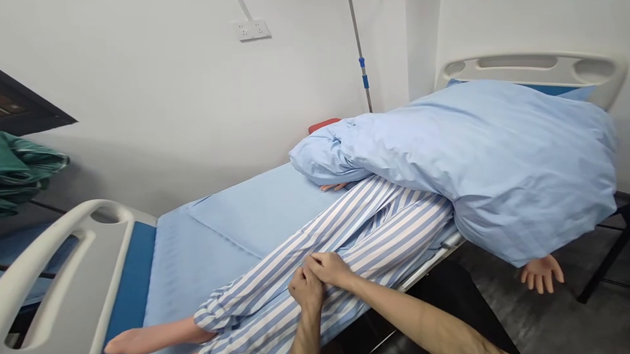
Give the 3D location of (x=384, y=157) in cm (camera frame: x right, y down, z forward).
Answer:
(19.4, -7.1, 53.7)

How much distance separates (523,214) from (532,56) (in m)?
1.136

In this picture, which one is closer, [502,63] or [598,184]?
[598,184]

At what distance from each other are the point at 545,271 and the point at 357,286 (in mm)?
635

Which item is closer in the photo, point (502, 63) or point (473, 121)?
point (473, 121)

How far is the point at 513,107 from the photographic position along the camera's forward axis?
411mm

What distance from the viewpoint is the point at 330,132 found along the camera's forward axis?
796mm

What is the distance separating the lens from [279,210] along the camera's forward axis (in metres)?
0.869

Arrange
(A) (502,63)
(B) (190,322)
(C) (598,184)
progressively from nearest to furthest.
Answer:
1. (C) (598,184)
2. (B) (190,322)
3. (A) (502,63)

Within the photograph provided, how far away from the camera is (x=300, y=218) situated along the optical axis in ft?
2.616

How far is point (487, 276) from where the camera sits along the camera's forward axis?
84.9 cm

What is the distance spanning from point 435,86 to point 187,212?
1.891 m

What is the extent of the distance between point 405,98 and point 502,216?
1355 millimetres

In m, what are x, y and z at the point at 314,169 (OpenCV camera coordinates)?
(0.005, -0.036, 0.797)

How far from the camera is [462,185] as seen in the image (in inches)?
15.02

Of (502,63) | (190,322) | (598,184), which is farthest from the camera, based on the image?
(502,63)

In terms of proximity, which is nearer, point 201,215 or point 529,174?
point 529,174

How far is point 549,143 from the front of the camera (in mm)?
333

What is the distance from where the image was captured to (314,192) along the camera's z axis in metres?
0.919

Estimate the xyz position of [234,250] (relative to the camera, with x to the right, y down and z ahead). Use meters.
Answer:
(-0.265, 0.333, 0.784)

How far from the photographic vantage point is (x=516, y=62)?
2.681 ft

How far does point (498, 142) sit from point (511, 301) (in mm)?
1089

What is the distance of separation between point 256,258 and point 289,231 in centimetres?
14.2
